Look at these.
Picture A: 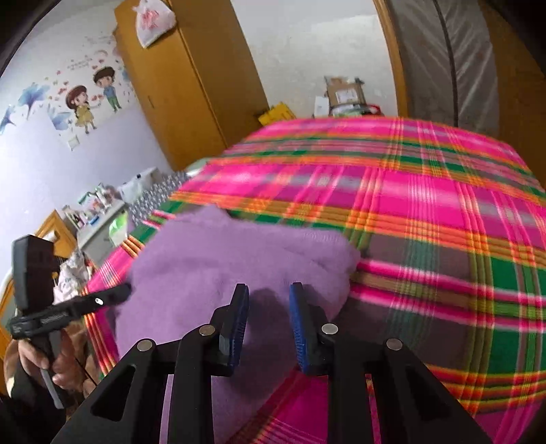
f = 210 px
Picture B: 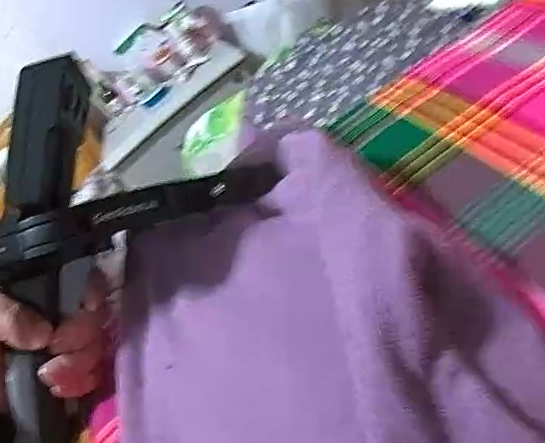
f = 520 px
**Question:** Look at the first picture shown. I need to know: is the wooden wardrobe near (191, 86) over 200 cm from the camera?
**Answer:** No

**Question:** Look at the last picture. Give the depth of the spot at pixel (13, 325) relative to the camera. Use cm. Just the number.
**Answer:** 25.0

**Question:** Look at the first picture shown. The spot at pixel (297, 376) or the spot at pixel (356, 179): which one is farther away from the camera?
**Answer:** spot at pixel (356, 179)

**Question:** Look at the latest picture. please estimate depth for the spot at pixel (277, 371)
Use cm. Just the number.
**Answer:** 20.2

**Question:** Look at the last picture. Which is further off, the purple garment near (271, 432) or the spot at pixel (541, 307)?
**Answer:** purple garment near (271, 432)

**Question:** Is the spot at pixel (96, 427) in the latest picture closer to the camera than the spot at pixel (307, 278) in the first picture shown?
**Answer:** No

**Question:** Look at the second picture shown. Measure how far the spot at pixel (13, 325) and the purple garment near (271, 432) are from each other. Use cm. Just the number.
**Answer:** 15.5

